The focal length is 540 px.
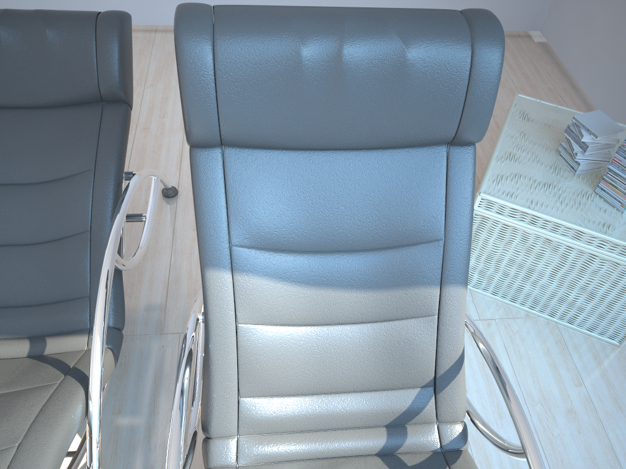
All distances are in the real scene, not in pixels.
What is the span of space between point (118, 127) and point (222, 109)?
0.72 meters

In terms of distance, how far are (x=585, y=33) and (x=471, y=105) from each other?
2.58m

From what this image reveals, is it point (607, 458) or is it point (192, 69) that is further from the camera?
point (607, 458)

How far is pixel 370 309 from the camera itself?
4.64ft

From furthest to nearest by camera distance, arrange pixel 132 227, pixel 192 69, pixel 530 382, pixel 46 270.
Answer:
pixel 132 227 → pixel 530 382 → pixel 46 270 → pixel 192 69

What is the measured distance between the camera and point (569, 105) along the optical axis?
129 inches

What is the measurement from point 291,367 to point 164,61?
2508 millimetres

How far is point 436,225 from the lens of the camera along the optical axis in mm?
1363

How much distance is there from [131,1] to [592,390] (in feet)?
10.8

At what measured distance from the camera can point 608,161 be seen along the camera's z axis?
6.61 ft

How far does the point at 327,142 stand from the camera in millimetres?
1314

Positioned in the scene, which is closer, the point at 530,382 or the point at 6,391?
the point at 6,391

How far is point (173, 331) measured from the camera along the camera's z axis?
206 cm

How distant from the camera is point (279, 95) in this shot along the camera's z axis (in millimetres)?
1207

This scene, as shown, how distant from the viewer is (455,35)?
120 cm

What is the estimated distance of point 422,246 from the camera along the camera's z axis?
137 centimetres

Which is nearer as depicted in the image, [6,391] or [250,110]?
[250,110]

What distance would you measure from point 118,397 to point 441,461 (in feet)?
3.65

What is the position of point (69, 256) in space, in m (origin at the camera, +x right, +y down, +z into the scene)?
(-0.75, 0.07, 1.68)

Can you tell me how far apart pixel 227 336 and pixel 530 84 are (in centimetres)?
286

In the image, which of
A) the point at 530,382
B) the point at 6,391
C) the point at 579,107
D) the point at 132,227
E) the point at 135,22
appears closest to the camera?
the point at 6,391

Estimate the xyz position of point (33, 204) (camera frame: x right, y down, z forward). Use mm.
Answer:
(-883, -94, 1715)

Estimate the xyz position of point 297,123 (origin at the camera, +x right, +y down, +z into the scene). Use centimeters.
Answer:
(-4, -26, 126)
